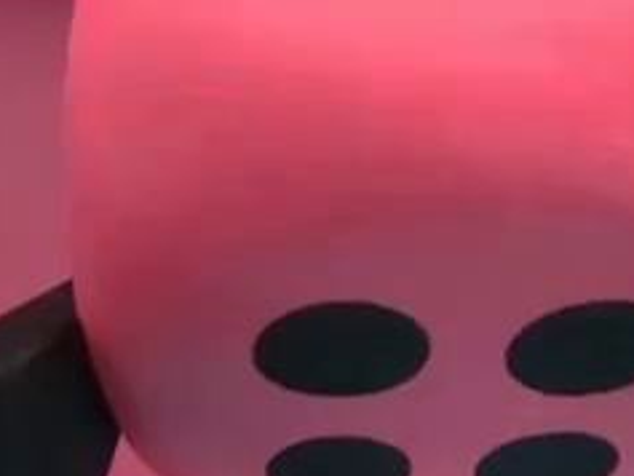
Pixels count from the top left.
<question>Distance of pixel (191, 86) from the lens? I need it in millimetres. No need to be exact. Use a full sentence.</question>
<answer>The z-distance from the camera to pixel (191, 86) is 72 mm.</answer>
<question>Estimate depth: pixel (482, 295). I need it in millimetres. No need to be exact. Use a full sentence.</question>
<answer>In camera coordinates, pixel (482, 295) has a depth of 79 mm.</answer>
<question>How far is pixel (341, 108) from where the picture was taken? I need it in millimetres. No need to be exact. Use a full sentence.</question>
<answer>Pixel (341, 108) appears at a camera distance of 71 mm.</answer>
